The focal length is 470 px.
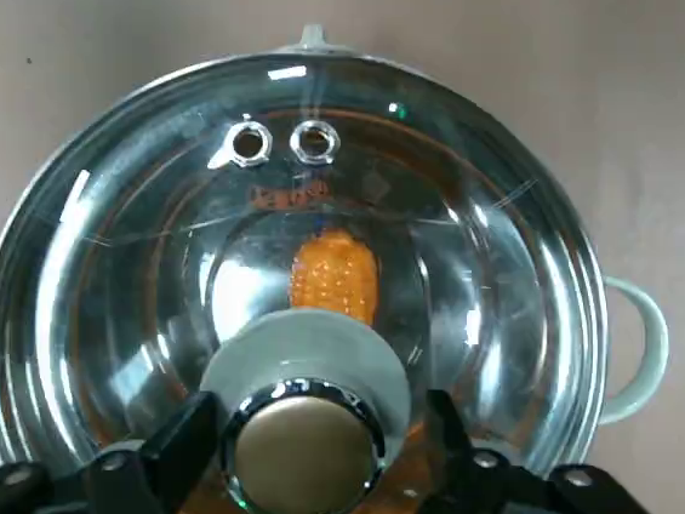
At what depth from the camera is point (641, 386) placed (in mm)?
229

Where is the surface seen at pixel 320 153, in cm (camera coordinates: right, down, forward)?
(-0.9, -4.3, 19.5)

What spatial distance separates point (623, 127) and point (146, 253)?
30.3cm

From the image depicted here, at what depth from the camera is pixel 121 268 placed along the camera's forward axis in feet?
0.659

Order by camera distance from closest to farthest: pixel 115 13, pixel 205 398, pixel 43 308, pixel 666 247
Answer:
1. pixel 205 398
2. pixel 43 308
3. pixel 115 13
4. pixel 666 247

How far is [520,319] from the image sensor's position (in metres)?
0.197

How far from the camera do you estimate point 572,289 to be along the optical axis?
188 millimetres

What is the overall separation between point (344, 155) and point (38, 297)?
13.3 centimetres

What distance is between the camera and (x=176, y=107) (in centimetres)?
17.7

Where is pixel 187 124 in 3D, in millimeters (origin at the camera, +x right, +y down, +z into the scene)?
(-60, -52, 183)

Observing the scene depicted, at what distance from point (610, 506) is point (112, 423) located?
19.3 centimetres

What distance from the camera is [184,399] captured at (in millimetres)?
196

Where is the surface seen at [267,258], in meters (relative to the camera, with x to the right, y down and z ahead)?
(-0.034, 0.001, 0.214)

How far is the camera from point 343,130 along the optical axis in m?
0.190

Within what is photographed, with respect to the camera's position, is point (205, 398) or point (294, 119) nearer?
point (205, 398)

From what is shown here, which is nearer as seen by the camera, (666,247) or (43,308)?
(43,308)

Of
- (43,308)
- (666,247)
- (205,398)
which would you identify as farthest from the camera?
(666,247)

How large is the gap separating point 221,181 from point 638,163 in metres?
0.276

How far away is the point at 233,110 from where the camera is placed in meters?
0.184

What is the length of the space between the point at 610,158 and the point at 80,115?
346 millimetres

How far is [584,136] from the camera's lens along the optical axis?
30.8 centimetres

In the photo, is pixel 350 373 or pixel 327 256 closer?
pixel 350 373

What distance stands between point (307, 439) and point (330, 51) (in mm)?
134
